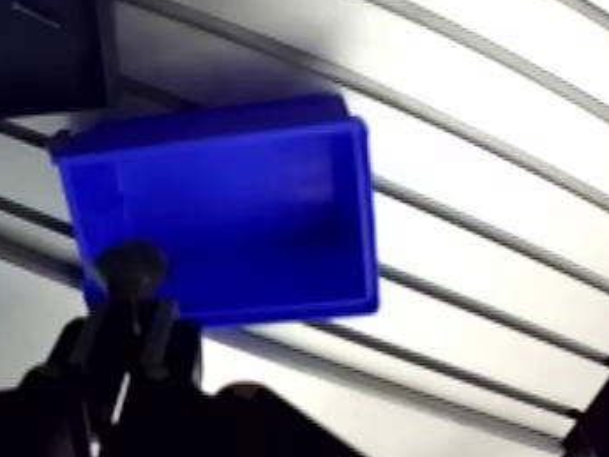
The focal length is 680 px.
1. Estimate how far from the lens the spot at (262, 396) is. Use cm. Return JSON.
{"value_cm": 12.5}
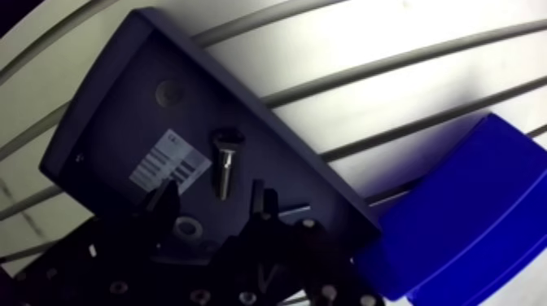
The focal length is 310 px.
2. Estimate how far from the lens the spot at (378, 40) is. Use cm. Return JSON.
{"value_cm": 16.9}
